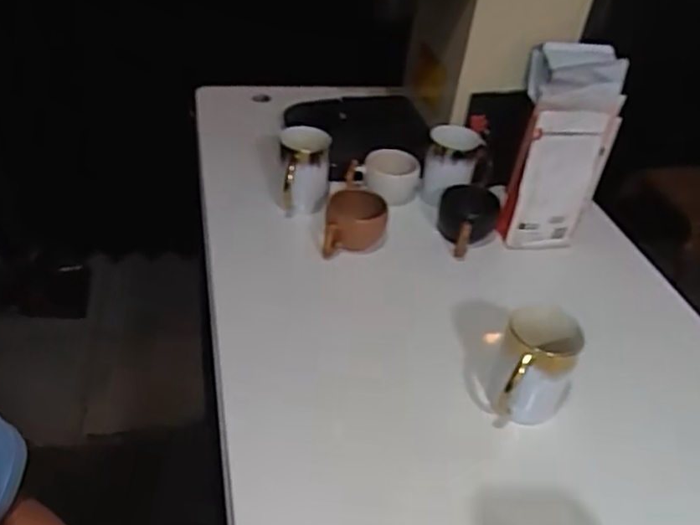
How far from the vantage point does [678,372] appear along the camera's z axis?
0.772 metres

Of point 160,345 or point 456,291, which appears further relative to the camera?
point 160,345

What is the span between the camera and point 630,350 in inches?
31.69

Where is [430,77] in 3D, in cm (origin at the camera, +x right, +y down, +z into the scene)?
(13.6, -31.3, 111.8)

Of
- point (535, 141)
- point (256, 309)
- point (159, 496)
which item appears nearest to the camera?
point (535, 141)

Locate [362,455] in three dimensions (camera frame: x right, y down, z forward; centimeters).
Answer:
(2.1, 32.4, 111.0)

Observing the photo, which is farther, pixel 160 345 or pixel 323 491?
pixel 160 345

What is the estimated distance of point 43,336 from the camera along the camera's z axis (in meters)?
1.861

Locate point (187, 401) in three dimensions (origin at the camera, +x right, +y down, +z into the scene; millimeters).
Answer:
(-434, 370, 1730)

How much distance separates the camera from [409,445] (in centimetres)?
105.2

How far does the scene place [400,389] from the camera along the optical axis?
1.065 m

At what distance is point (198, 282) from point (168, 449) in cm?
50.9

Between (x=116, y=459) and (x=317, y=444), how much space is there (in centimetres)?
77.5

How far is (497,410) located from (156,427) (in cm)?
125.7

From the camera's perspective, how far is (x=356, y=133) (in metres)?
1.103

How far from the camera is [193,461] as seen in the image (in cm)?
166.1

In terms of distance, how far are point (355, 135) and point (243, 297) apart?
0.338 meters

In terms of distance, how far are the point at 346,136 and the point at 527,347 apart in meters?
0.569

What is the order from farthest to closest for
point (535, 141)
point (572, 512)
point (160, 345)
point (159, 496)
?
point (160, 345), point (159, 496), point (535, 141), point (572, 512)

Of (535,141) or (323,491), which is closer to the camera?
(535,141)

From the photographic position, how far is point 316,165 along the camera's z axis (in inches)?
34.79

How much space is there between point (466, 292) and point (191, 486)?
3.548 ft

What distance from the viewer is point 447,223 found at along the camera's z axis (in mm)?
937
